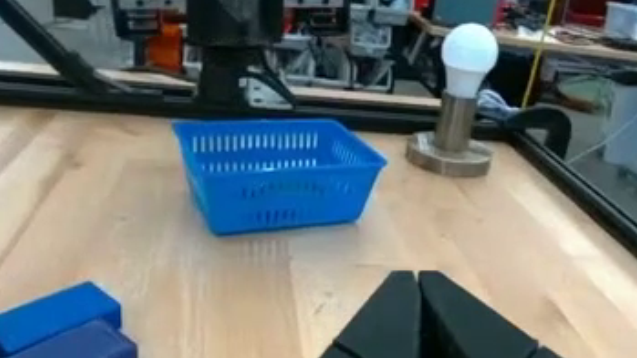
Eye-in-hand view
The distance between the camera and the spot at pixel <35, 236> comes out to 0.43 meters.
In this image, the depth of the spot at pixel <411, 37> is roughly 2.31 meters.
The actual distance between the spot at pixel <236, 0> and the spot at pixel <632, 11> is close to 2.61 meters.
